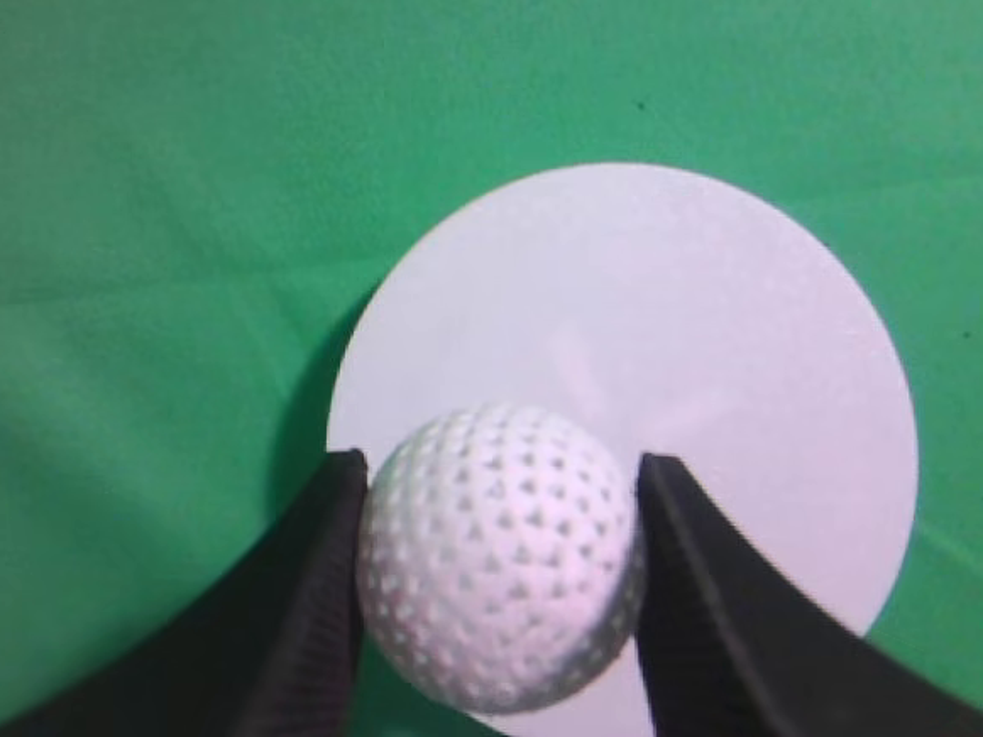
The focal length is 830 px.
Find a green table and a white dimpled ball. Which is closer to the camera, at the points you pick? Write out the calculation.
Green table: at (156, 180), depth ≈ 21.1 cm
White dimpled ball: at (501, 556), depth ≈ 9.6 cm
Compare the depths: 9.6 < 21.1
Closer: white dimpled ball
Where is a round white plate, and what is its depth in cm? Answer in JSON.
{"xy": [696, 333], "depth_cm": 18.0}
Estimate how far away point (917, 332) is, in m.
0.177
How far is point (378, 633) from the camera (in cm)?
10.2
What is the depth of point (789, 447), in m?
0.176
